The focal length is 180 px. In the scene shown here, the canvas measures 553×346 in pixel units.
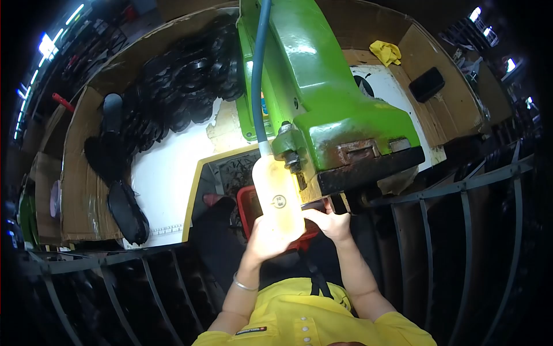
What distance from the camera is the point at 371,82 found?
516 millimetres

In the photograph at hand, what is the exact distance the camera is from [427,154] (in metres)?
0.457

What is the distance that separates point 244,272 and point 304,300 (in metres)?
0.153

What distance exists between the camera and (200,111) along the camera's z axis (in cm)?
45.2

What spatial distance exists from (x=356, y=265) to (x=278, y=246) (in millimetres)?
184

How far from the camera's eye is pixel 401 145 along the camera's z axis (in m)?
0.075

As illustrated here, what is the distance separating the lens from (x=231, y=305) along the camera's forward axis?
32.6 centimetres

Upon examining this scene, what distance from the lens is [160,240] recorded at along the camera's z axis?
40.3cm

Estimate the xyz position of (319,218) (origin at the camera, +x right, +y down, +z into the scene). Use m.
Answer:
(0.070, 0.069, 0.287)

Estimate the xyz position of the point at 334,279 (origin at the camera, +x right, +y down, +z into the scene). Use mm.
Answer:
(168, 296, 437)

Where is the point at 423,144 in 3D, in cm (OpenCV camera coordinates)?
(52.0, -11.9, 46.3)

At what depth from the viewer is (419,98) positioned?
502 mm

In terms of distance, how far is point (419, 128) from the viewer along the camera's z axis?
475 mm

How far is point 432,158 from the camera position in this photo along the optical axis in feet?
1.487
